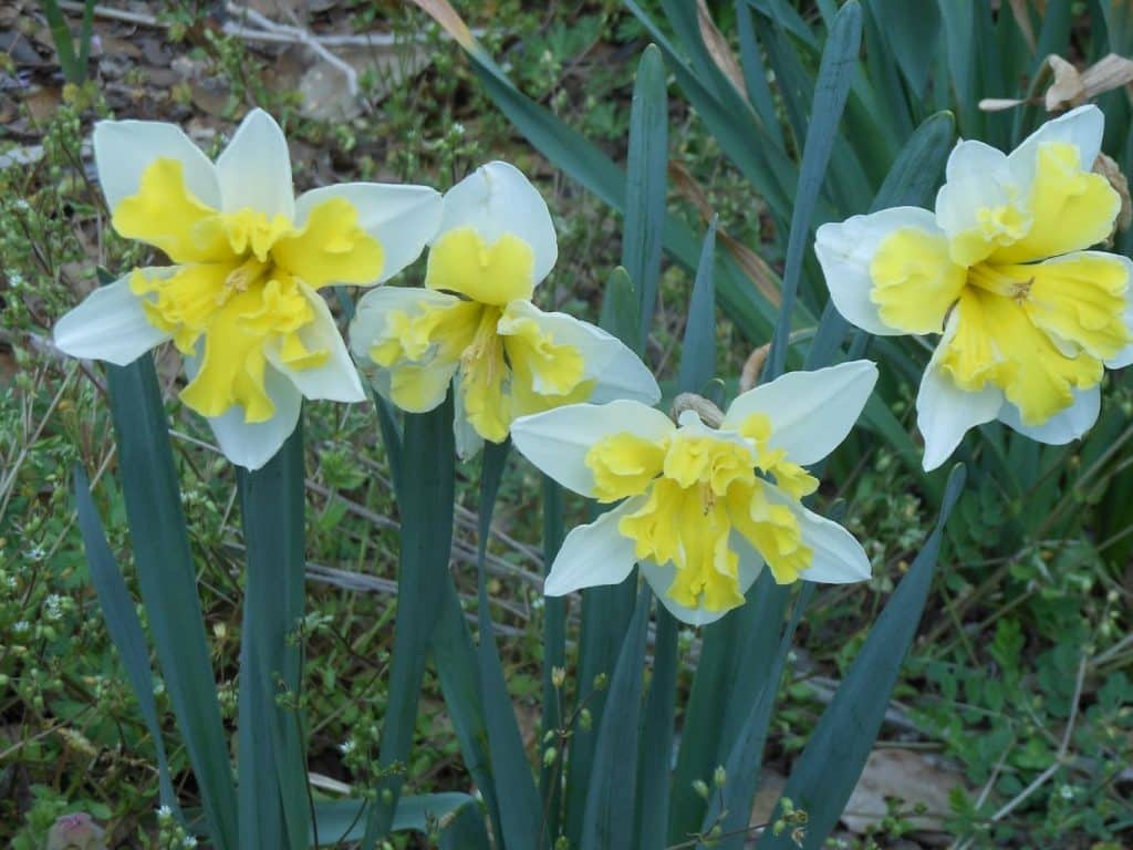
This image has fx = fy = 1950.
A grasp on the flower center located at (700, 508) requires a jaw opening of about 0.05 metres.
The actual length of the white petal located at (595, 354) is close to 0.04 metres.
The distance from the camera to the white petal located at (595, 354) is 0.44 metres.
